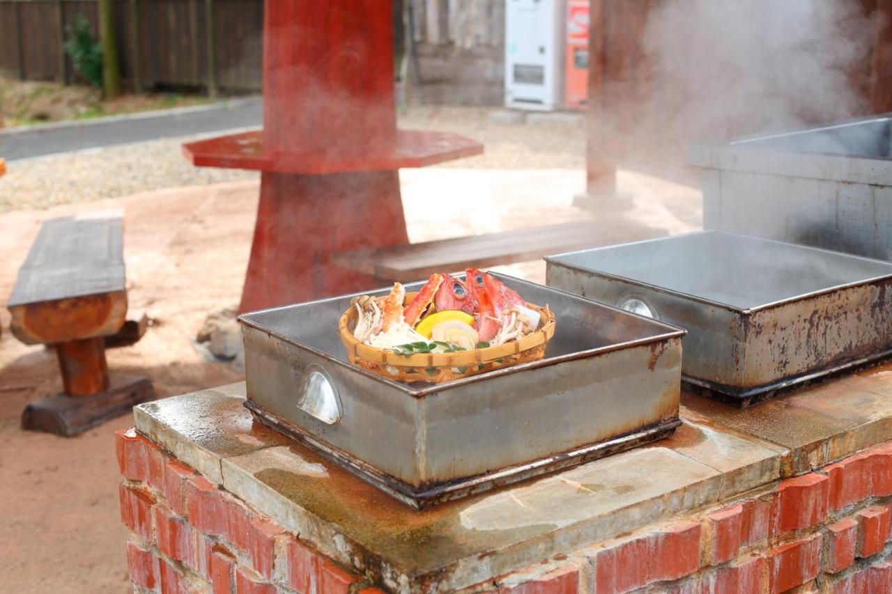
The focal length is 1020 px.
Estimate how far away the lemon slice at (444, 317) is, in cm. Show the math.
Endpoints: (416, 331), (471, 315)
Real size ≈ 10.9 cm
Apparent size = √((471 − 416)² + (331 − 315)²) = 57 px
Distance from the camera = focal length × real size / apparent size = 1020 × 10.9 / 57 = 195.1 cm
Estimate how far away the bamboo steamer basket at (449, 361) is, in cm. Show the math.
Endpoints: (339, 337), (554, 333)
Real size ≈ 38.0 cm
Apparent size = √((554 − 339)² + (337 − 333)²) = 215 px
Distance from the camera = focal length × real size / apparent size = 1020 × 38.0 / 215 = 180.3 cm
